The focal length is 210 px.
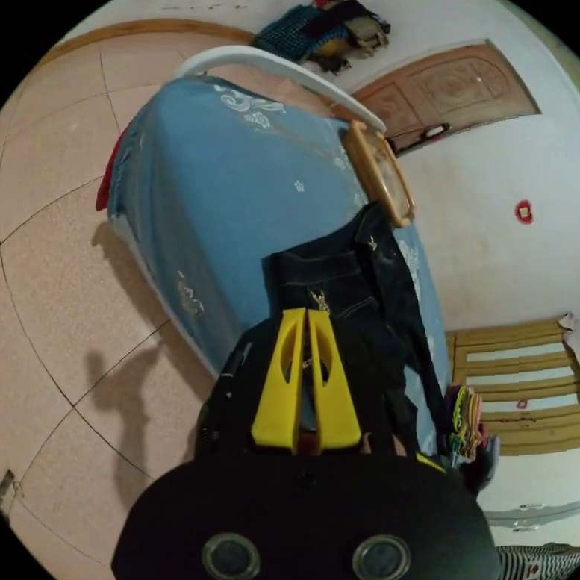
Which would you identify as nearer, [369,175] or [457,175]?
[369,175]

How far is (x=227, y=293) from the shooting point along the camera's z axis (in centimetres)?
33.0

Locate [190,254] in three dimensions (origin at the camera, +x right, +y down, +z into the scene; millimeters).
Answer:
(-168, -64, 338)

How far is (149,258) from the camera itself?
0.449 meters

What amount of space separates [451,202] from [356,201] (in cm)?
272.2

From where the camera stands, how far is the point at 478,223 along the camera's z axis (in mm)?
2100

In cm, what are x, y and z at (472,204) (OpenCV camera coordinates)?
(239.1, -125.5, 206.8)

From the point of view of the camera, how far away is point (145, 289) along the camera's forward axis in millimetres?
772

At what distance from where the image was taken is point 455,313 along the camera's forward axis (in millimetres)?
2810

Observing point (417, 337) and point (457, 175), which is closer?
point (417, 337)

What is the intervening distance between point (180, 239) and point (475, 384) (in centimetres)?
336.9

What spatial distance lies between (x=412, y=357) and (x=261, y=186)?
2.528ft

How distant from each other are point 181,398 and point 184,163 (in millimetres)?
866

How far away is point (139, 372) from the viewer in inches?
26.73

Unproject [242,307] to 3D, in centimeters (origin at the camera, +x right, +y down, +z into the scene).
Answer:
(-7.7, 2.7, 33.9)

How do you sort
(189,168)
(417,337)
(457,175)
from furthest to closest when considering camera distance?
(457,175) → (417,337) → (189,168)

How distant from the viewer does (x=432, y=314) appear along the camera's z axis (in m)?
1.042

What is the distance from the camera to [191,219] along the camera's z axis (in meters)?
0.306

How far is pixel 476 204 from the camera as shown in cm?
202.2

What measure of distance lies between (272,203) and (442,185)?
10.060 ft

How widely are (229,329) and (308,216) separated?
0.941ft

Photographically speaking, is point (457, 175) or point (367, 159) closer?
point (367, 159)

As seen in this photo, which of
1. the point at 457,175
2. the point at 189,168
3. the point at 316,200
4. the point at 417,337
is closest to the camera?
the point at 189,168
